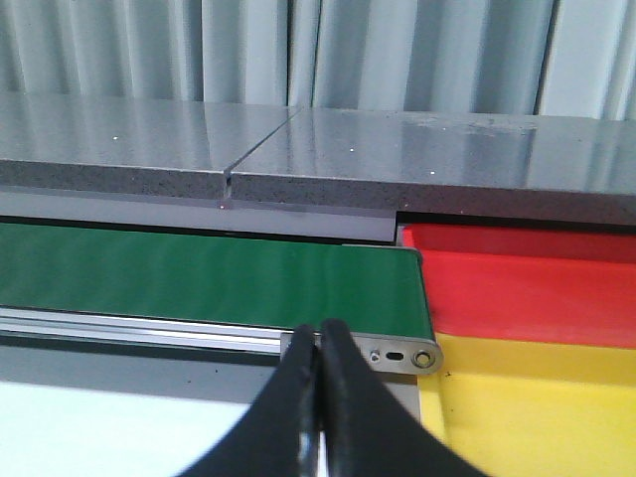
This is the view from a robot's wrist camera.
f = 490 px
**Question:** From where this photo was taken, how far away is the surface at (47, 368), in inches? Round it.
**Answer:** 16 in or so.

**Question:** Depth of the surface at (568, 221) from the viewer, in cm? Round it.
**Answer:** Maybe 59 cm.

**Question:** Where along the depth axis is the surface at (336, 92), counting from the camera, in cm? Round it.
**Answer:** Depth: 123 cm.

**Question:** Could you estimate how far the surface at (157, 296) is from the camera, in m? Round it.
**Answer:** Maybe 0.39 m.

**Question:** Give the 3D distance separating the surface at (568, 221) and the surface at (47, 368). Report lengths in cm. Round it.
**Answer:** Roughly 57 cm.

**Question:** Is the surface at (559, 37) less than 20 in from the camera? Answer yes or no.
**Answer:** No

